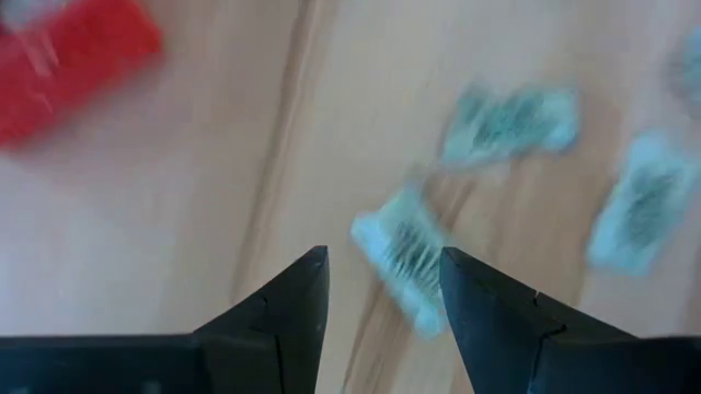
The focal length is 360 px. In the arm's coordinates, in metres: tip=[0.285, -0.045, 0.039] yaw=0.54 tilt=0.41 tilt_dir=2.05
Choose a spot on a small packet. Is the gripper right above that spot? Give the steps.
Small packet: at (648, 198)
Going straight down, the gripper lands at: (376, 252)
Gap right in the picture ≈ 0.113 m
Gap up in the picture ≈ 0.022 m
Picture right, in the arm's axes = (cos(yaw), sin(yaw)) = (cos(0.54), sin(0.54)) = (0.858, 0.514)
Picture up, in the arm's axes = (-sin(yaw), cos(yaw)) = (-0.514, 0.858)
Move = gap right × picture right + gap up × picture up = 0.113 × (0.858, 0.514) + 0.022 × (-0.514, 0.858) = (0.086, 0.077) m
Goal = tip + move = (0.285, -0.045) + (0.086, 0.077) = (0.371, 0.032) m
Distance to move = √(0.086² + 0.077²) = 0.115 m
Lined up (within 0.02 m)? 0.115 ≥ 0.02, so no
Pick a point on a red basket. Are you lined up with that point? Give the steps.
Red basket: at (79, 49)
Going straight down, the gripper lands at: (376, 252)
Gap right in the picture ≈ -0.121 m
Gap up in the picture ≈ 0.083 m
Picture right, in the arm's axes = (cos(yaw), sin(yaw)) = (cos(0.54), sin(0.54)) = (0.858, 0.514)
Picture up, in the arm's axes = (-sin(yaw), cos(yaw)) = (-0.514, 0.858)
Move = gap right × picture right + gap up × picture up = -0.121 × (0.858, 0.514) + 0.083 × (-0.514, 0.858) = (-0.146, 0.009) m
Goal = tip + move = (0.285, -0.045) + (-0.146, 0.009) = (0.139, -0.036) m
Distance to move = √((-0.146)² + 0.009²) = 0.146 m
Lined up (within 0.02 m)? 0.146 ≥ 0.02, so no
